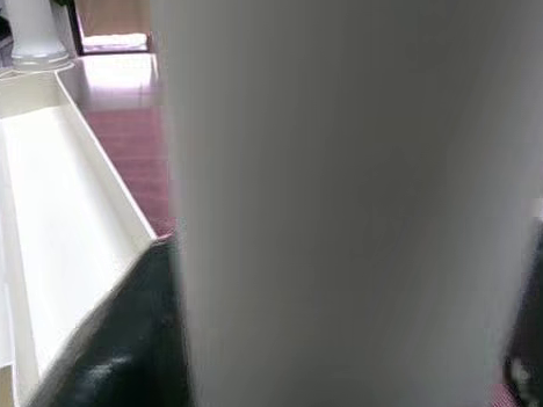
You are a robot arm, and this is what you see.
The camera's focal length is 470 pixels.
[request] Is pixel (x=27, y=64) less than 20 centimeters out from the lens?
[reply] no
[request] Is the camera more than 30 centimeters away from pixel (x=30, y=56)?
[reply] yes
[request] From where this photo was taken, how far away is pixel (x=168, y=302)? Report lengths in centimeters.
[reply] around 6.5 centimeters
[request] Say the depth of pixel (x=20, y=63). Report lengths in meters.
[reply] around 0.506 meters
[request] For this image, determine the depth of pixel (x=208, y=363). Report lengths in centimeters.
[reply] around 6.4 centimeters
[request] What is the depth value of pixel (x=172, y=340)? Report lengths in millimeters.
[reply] around 63 millimeters
